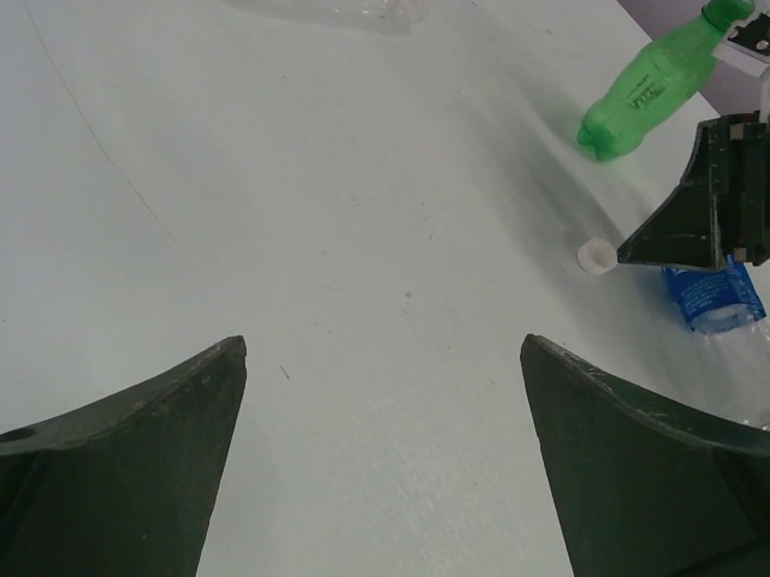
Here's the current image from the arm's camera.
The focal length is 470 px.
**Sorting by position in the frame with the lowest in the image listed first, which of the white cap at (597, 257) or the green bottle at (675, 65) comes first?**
the white cap

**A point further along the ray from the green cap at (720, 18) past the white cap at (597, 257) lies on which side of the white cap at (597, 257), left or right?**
left

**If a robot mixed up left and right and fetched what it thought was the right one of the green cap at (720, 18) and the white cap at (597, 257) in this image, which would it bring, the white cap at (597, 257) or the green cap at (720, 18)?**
the white cap

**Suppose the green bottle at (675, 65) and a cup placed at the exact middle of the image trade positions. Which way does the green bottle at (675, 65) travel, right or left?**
left

